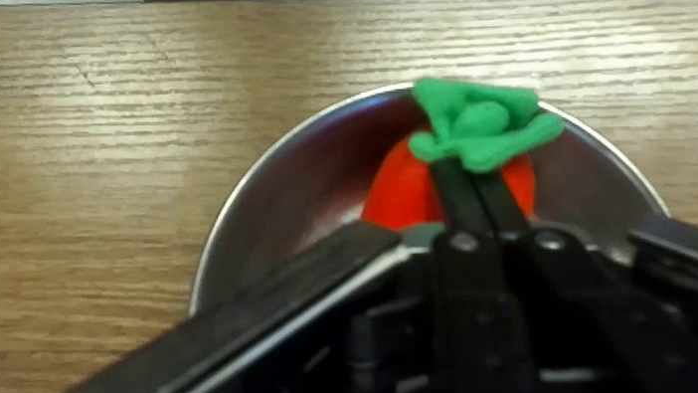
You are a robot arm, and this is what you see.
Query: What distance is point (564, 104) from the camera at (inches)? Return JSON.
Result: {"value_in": 9.0}
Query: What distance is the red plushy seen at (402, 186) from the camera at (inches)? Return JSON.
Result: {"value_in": 6.7}
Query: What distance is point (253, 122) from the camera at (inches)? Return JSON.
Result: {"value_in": 9.1}
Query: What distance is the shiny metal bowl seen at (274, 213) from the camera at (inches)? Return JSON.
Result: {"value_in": 7.6}
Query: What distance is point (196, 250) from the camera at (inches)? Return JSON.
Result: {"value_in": 8.9}
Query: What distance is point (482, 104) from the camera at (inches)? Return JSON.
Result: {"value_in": 6.4}
